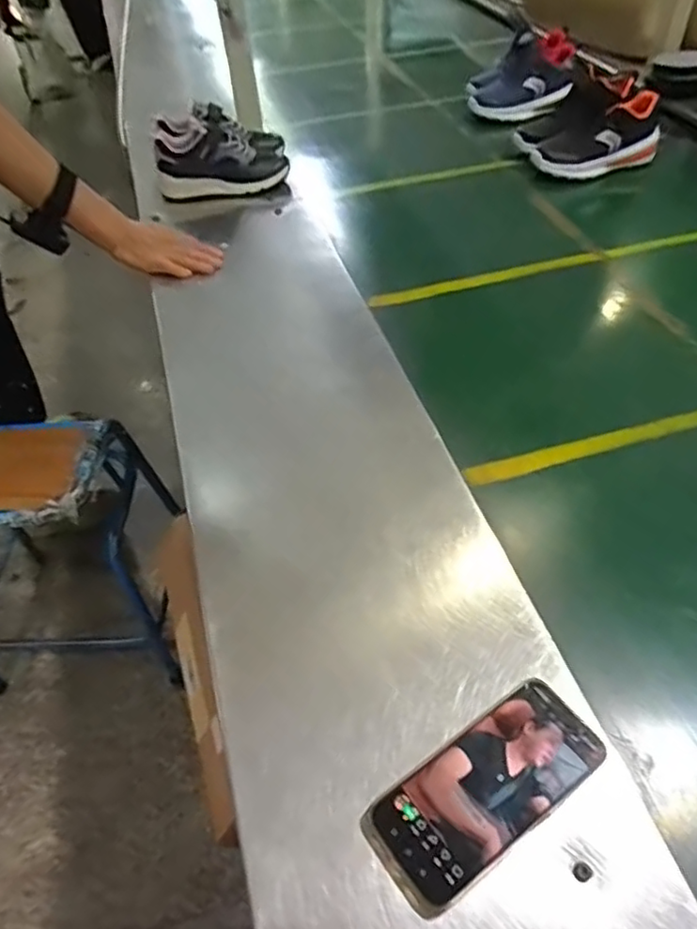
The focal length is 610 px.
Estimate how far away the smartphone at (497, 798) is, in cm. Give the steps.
Edge pixels: (389, 875), (570, 709)
Real span parallel to the image plane ≈ 16.9 cm
Span in pixels = √((570 − 389)² + (875 − 709)²) = 246 px
Depth = focal length × real span ÷ span in pixels = 610 × 16.9 ÷ 246 = 41.9 cm
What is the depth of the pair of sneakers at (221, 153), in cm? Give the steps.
Edge pixels: (155, 162), (290, 162)
Real span parallel to the image plane ≈ 22.8 cm
Span in pixels = 290 − 155 = 135 px
Depth = focal length × real span ÷ span in pixels = 610 × 22.8 ÷ 135 = 103.0 cm
